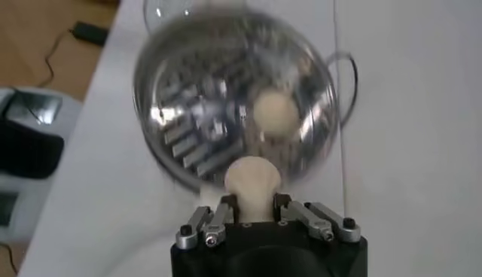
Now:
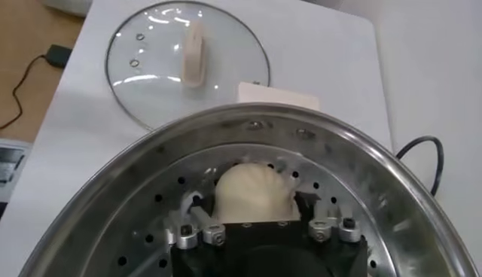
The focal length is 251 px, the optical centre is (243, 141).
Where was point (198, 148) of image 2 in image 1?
[206, 36]
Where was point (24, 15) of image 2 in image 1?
out of view
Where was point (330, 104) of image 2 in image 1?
hidden
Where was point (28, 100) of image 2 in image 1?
[58, 66]
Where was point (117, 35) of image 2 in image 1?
out of view
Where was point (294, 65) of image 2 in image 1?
hidden
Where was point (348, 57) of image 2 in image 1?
[312, 21]
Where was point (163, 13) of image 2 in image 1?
out of view
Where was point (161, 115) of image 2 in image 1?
hidden
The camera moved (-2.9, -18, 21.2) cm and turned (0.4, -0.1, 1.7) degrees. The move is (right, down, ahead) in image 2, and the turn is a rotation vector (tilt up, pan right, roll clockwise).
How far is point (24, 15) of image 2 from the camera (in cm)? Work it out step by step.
Match in image 1: out of view, so can't triangulate
Depth ≈ 126.5 cm
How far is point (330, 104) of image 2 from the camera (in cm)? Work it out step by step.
Match in image 1: hidden, so can't triangulate
Depth ≈ 48.1 cm
